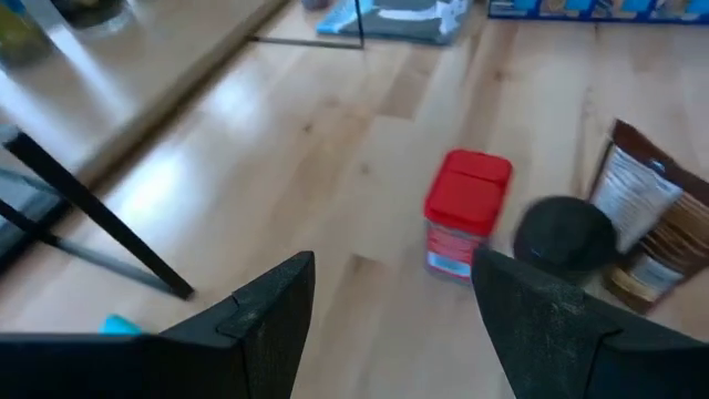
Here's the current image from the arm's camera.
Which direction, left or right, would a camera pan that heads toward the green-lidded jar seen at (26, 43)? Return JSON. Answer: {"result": "left"}
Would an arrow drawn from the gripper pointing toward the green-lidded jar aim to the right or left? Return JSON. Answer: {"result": "left"}
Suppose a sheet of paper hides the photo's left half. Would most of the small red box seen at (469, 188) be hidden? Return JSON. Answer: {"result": "no"}
